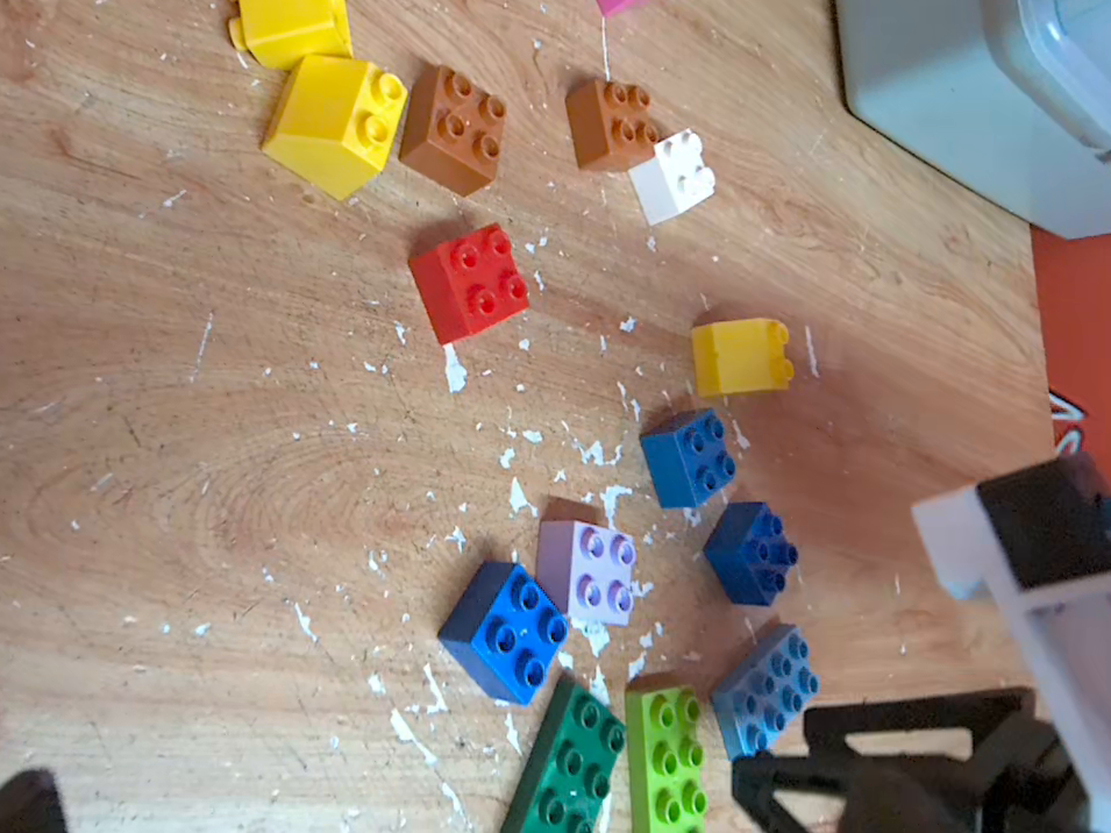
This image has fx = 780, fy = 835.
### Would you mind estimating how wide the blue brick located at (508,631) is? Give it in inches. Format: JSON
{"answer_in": 1.5}

